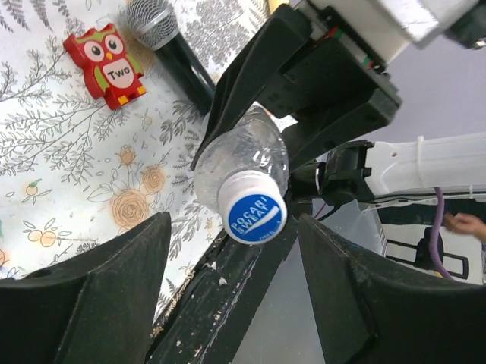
Which one is more distant from the lens: the red owl block or the cap at column 250, row 201?
the red owl block
Tell me if the red owl block would slide into a 3 cm opening without touching the sides.
no
Compared to 6 cm, is the cap at column 250, row 201 wider?
no
How much distance lies between the microphone at column 150, row 19 and the red owl block at column 112, row 71, point to point (centimetres)?
approx. 6.4 cm
